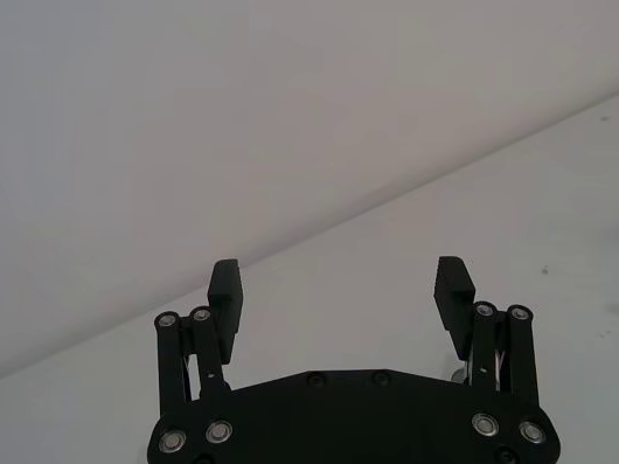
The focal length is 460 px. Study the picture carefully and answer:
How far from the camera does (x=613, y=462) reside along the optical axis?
0.655 ft

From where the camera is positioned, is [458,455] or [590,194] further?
[590,194]

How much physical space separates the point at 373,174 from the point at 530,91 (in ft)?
0.741

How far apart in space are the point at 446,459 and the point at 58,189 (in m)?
0.303

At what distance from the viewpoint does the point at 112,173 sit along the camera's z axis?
32.0cm

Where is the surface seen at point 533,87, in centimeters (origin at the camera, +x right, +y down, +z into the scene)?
(25.0, -16.2, 49.9)

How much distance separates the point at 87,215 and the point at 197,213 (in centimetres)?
7.8

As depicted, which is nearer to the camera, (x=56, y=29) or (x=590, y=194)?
(x=56, y=29)

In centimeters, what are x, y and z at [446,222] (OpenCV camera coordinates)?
(11.1, -0.8, 36.9)

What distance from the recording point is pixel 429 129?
1.454 feet

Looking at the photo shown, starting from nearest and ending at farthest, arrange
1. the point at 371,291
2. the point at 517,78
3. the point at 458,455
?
the point at 458,455 < the point at 371,291 < the point at 517,78

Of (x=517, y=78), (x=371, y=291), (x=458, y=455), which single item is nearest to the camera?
(x=458, y=455)

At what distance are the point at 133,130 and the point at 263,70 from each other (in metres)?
0.101

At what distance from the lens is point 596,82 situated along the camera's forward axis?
1.767ft

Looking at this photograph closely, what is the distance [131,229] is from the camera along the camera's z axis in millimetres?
346

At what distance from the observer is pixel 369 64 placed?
37.6cm

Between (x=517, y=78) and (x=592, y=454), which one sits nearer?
(x=592, y=454)

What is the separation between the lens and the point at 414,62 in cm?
39.9

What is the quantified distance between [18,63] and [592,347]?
0.368 metres

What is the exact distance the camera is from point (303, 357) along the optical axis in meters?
0.273

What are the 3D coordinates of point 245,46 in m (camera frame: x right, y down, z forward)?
(-0.045, -0.130, 0.320)

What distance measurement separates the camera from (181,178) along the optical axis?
1.120 feet

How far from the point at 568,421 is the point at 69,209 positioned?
0.325m
